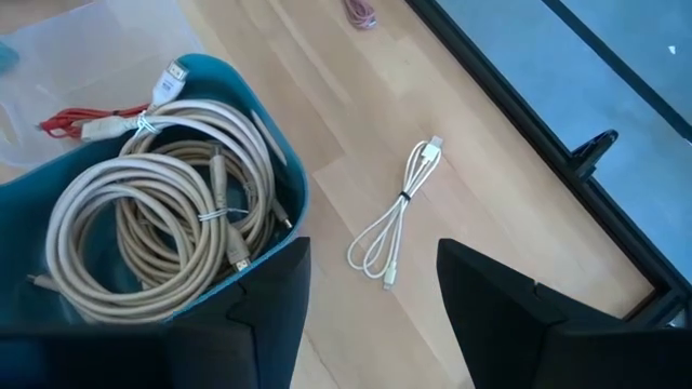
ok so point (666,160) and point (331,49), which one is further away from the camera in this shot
Point (666,160).
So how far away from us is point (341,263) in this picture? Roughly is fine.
371 mm.
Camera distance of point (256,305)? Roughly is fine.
65 mm.
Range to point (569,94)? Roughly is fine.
1436 mm.
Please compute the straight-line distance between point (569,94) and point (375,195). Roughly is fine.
1431 mm.
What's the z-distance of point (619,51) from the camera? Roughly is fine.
1516 mm.
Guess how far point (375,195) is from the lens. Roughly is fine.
394 mm.
